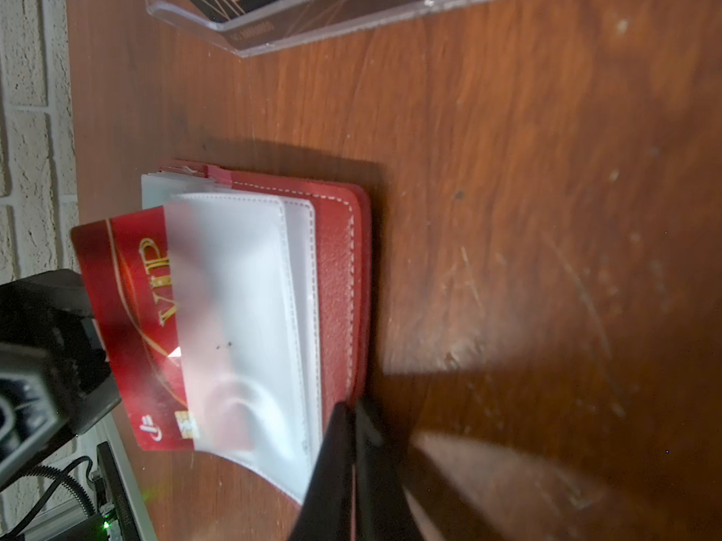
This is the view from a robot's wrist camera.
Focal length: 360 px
Operator: What horizontal-and-vertical displacement aligns the gripper with the red card located at (125,314) in cm? Use a full sentence.
Robot: The gripper is lined up with the red card located at (125,314) once it moves 7.8 centimetres to the left and 0.3 centimetres up.
Operator: After going 6 centimetres forward, am I still short of the red card located at (125,314)? Write 1 for yes and 0 for no.
Robot: 0
